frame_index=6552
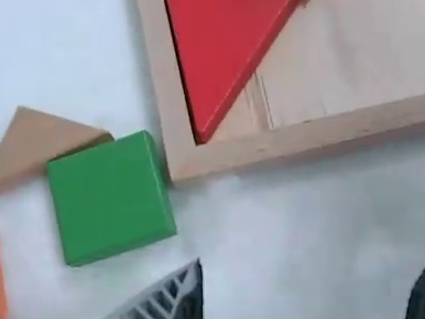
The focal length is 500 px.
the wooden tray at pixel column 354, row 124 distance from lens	148 millimeters
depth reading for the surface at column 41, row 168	161 millimeters
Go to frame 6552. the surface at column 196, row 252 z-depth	151 millimeters
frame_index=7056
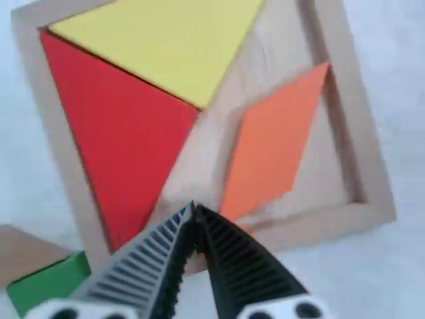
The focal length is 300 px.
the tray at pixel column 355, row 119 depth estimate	115 millimeters
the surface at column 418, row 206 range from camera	118 millimeters
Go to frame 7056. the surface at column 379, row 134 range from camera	117 millimeters
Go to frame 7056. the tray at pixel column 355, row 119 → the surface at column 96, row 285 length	104 millimeters
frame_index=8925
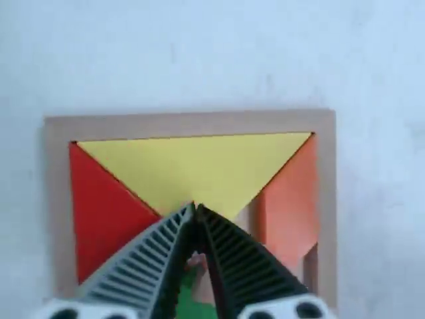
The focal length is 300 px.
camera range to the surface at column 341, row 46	143 millimeters
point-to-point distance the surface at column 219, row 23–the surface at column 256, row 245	96 millimeters
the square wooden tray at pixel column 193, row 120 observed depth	125 millimeters
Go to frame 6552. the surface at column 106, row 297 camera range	151 millimeters
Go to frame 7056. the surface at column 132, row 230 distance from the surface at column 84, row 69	66 millimeters
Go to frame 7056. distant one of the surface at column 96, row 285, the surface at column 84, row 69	The surface at column 84, row 69
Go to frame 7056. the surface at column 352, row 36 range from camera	113 millimeters
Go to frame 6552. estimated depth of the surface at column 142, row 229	147 millimeters
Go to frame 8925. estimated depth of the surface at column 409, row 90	149 millimeters
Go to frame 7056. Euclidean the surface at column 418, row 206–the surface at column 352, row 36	71 millimeters
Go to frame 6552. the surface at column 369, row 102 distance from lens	157 millimeters
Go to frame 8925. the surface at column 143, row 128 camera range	122 millimeters
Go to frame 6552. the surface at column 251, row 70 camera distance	165 millimeters
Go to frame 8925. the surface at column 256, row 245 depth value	99 millimeters
